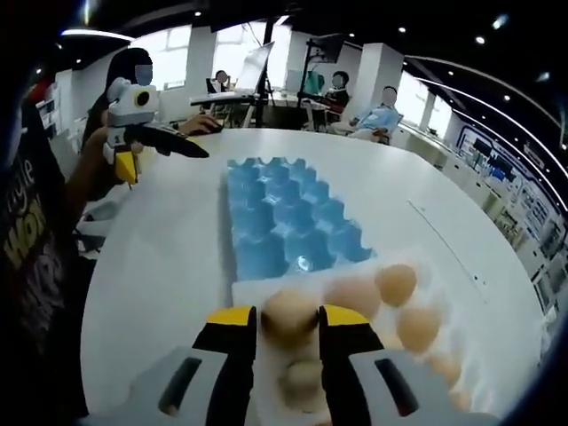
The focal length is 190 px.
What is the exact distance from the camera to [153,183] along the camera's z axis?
0.284 meters

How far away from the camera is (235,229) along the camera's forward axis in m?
0.185

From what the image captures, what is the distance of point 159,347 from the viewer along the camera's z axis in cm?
10.4

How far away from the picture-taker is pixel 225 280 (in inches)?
6.83

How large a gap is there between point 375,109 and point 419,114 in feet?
15.431

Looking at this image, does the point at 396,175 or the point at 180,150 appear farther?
the point at 396,175

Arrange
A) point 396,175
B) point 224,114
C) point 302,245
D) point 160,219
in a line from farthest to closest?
point 224,114
point 396,175
point 160,219
point 302,245

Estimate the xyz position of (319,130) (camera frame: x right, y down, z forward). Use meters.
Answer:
(0.408, -1.161, 2.219)

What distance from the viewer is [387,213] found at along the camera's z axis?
310 mm

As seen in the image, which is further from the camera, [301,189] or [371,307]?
[301,189]

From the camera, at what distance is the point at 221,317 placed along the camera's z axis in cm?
8.3

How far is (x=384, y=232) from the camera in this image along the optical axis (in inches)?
10.54

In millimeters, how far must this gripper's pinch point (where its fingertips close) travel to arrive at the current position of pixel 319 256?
63

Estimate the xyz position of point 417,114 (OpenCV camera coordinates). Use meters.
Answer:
(4.286, -3.468, 4.319)

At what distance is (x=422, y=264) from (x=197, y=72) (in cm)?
488.4

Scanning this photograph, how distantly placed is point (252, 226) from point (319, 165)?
0.278 metres

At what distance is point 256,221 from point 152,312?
0.153 metres

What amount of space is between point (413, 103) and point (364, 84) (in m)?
2.499

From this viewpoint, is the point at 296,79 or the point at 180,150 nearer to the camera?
the point at 180,150

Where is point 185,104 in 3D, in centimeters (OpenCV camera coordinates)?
(-240.1, -270.8, 330.7)

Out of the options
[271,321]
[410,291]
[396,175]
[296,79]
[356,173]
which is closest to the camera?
[271,321]

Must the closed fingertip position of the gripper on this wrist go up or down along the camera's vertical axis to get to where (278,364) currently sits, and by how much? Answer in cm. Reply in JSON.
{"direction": "down", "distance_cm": 4.2}

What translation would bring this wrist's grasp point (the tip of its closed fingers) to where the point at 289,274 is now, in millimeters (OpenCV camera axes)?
(-10, -8, 26)

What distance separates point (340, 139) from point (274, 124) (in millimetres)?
1731

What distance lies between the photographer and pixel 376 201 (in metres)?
0.337

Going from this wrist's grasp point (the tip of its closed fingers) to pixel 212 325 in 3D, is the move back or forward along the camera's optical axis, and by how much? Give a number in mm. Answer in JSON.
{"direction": "back", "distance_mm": 53}

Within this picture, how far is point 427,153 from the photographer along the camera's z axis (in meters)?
2.426
